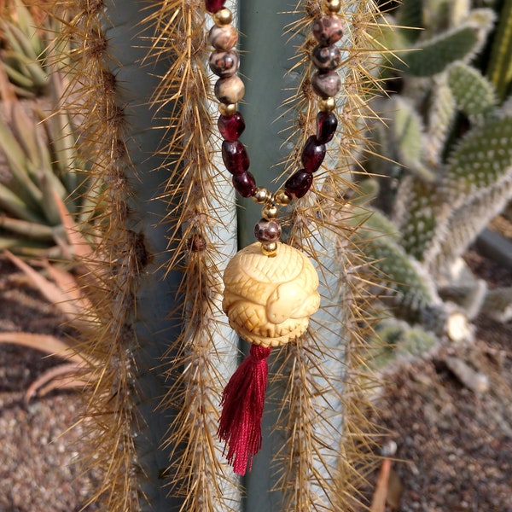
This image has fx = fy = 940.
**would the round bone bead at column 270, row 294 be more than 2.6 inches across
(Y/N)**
N

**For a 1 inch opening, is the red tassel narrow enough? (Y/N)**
Y

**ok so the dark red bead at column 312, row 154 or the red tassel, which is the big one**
the red tassel

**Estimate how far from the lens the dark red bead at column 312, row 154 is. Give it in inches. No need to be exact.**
about 11 inches

